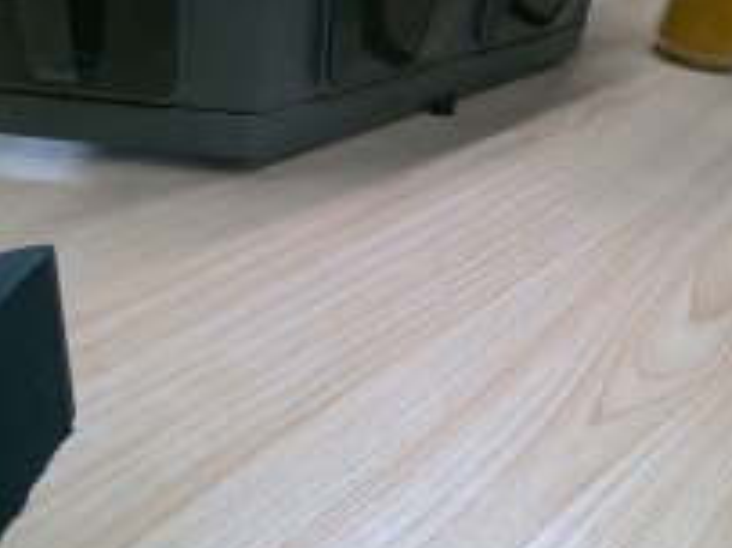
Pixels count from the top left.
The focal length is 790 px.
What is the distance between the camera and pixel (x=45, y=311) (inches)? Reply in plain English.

The range from the camera to pixel (x=45, y=311) is 3.4 in.

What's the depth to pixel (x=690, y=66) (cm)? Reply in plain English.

Measured from the camera, pixel (x=690, y=66) is 54.7 cm away.

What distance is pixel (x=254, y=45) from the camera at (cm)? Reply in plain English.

Pixel (x=254, y=45) has a depth from the camera of 31.2 cm.

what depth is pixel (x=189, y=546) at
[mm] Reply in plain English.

Seen from the camera, pixel (x=189, y=546) lies at a depth of 188 mm.

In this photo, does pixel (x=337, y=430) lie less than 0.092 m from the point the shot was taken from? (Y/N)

N

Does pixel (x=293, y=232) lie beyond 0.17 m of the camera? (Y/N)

Y

